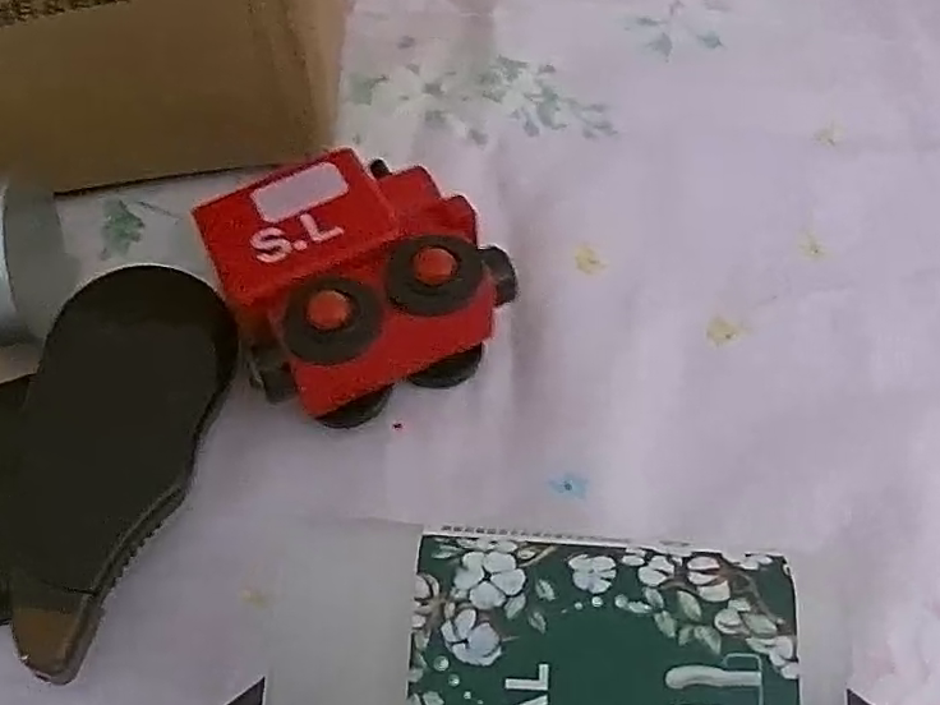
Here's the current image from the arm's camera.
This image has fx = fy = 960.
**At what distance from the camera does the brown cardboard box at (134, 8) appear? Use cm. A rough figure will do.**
In camera coordinates, the brown cardboard box at (134, 8) has a depth of 15 cm.

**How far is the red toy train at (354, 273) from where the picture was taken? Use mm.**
The camera is separated from the red toy train at (354, 273) by 172 mm.

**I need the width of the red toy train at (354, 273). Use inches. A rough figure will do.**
The span of the red toy train at (354, 273) from edge to edge is 2 in.

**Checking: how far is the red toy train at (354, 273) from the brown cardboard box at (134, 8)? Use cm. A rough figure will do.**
A straight line from the red toy train at (354, 273) to the brown cardboard box at (134, 8) would be 7 cm long.

